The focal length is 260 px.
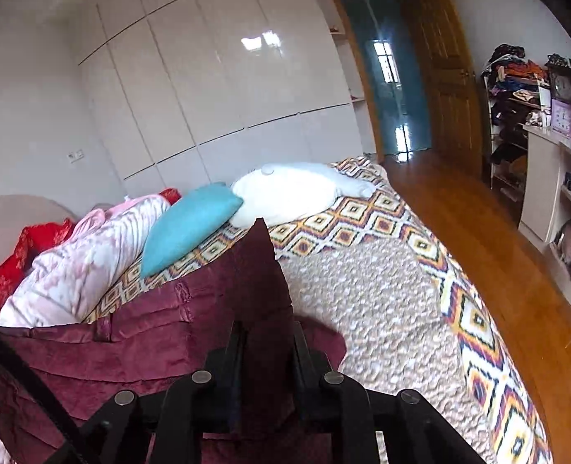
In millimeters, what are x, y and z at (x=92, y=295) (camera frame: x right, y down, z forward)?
(-687, 210, 706)

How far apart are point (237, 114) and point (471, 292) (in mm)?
1838

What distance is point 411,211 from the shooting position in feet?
2.405

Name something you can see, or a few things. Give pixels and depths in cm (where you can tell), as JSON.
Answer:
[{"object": "maroon garment", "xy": [123, 349]}, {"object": "white pillow", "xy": [289, 192], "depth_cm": 81.3}, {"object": "teal pillow", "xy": [189, 221], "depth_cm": 81.1}, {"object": "pink floral quilt", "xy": [73, 275], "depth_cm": 65.6}, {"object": "diamond-patterned spread", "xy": [476, 319], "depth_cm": 34.3}, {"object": "wooden door", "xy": [445, 80], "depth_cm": 177.9}]

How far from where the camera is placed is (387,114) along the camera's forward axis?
249.2 cm

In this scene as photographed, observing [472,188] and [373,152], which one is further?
[373,152]

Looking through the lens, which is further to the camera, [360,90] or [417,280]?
[360,90]

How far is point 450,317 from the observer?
0.367 metres

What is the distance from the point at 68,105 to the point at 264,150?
177.4 cm

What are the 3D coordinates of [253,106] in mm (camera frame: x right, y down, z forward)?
(-215, -946, 1750)

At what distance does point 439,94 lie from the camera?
6.556ft

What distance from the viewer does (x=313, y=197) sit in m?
0.821

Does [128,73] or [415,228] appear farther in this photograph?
[128,73]

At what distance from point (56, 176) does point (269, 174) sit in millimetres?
1634

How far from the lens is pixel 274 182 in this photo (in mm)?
820

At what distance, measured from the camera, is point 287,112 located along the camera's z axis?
1785 mm

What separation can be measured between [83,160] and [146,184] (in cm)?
63.7

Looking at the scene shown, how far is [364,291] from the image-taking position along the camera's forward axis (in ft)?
1.587
